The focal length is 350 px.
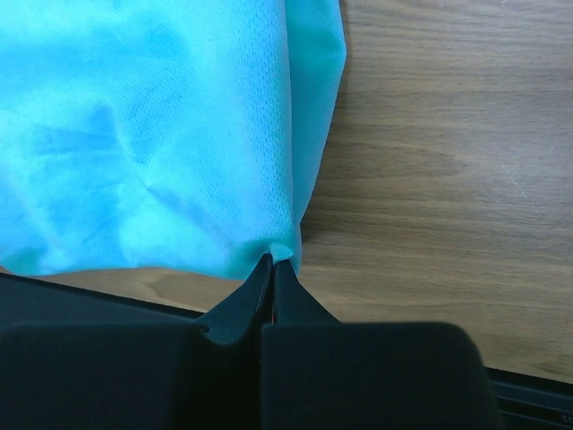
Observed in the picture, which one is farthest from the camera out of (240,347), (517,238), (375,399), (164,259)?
(164,259)

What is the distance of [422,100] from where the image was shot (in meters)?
0.151

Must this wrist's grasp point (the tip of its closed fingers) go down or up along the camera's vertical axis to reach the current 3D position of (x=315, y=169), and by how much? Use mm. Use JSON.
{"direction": "up", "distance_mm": 40}

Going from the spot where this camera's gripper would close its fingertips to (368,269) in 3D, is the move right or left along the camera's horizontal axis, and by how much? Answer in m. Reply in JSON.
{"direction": "right", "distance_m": 0.049}

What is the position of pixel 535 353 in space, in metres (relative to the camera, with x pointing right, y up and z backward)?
(0.128, -0.071, -0.181)

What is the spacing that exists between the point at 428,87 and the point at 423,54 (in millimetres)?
13

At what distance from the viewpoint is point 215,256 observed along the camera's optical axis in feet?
0.555

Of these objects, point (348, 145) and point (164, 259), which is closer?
point (348, 145)

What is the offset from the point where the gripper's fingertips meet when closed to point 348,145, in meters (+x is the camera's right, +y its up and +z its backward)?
(0.035, 0.054, -0.019)

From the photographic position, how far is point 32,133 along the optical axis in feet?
0.592

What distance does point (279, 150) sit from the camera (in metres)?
0.131

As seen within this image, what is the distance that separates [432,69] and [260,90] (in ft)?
0.242

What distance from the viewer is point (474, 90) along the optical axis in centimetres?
14.3

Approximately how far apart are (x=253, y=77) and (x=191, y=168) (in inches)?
1.98

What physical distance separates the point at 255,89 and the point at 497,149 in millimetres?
105

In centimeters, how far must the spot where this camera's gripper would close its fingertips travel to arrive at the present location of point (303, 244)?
5.0

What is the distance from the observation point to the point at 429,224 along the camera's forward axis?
0.171m

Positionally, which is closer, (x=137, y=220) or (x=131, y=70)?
(x=131, y=70)

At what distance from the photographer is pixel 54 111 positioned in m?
0.173

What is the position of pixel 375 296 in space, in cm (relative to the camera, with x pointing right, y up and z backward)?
(4.8, -4.5, -19.6)

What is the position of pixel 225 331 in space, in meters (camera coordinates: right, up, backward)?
(-0.013, -0.024, -0.073)

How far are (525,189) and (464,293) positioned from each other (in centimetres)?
6.0

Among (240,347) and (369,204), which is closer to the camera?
(240,347)

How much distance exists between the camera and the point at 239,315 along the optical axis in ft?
0.278

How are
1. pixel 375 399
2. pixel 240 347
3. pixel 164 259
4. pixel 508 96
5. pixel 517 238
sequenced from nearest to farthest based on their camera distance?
pixel 375 399 → pixel 240 347 → pixel 508 96 → pixel 517 238 → pixel 164 259

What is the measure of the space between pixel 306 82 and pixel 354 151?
0.042 metres

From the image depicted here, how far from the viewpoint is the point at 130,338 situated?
0.033 meters
